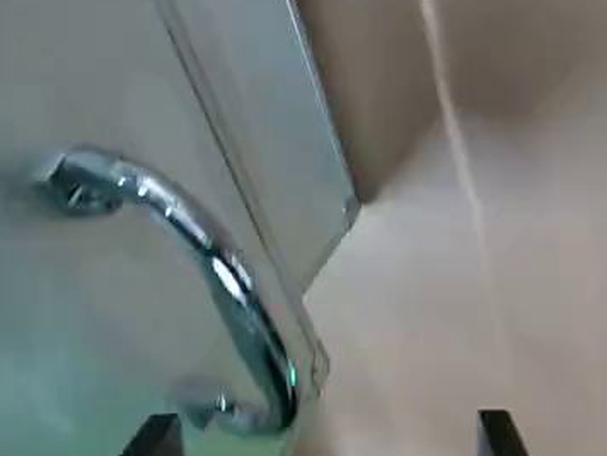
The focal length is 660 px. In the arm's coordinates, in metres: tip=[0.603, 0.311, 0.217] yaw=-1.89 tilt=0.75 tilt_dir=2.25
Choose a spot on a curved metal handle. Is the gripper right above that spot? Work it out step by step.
Curved metal handle: pixel (89, 185)
Spot straight below the gripper: (562, 38)
Gap right in the picture ~ -0.084 m
Gap up in the picture ~ 0.030 m (measured in the arm's xy plane; from this camera angle, the point appears below the landing spot)
Picture right, in the arm's axes = (cos(yaw), sin(yaw)) = (cos(-1.89), sin(-1.89)) = (-0.314, -0.949)
Picture up, in the arm's axes = (-sin(yaw), cos(yaw)) = (0.949, -0.314)
Move = gap right * picture right + gap up * picture up = -0.084 * (-0.314, -0.949) + 0.030 * (0.949, -0.314) = (0.055, 0.070) m
Target = tip + move = (0.603, 0.311) + (0.055, 0.070) = (0.658, 0.381) m
Length of the move = sqrt(0.055**2 + 0.070**2) = 0.089 m
Lined up (within 0.02 m)? 0.089 >= 0.02, so no
